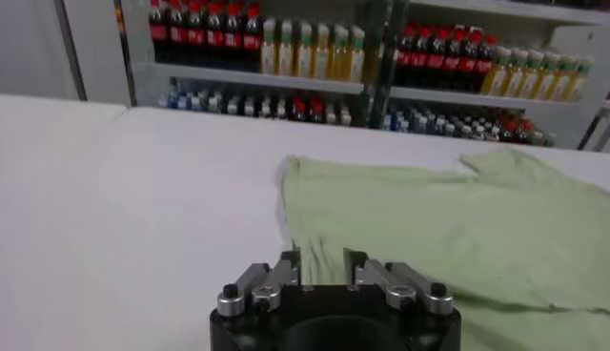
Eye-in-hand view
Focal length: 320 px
730 mm — is point (62, 37) closer than that to the camera?
No.
I'm trying to figure out if the shelves seen at (315, 56) or point (508, 113) is closer to the camera. Which?
The shelves seen at (315, 56).
How far does point (238, 252) lie from the point of view of this shot (millimetres)?
Approx. 331 mm.
